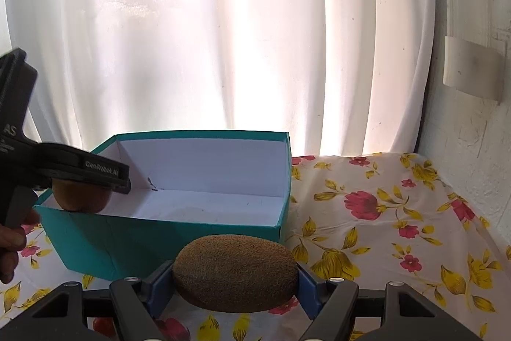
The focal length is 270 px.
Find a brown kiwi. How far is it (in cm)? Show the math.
Pixel: (235, 271)
Opposite edges: (172, 272), (297, 275)
Apparent span = sqrt((297 - 172)^2 + (275 - 272)^2) = 125 px
Real span ≈ 5.6 cm
Distance = focal length * real span / apparent span = 270 * 5.6 / 125 = 12.1 cm
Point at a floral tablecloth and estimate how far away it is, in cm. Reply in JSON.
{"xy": [395, 233], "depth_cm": 33.8}
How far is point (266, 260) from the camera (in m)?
0.116
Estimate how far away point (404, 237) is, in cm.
32.9
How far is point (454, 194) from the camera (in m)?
0.386
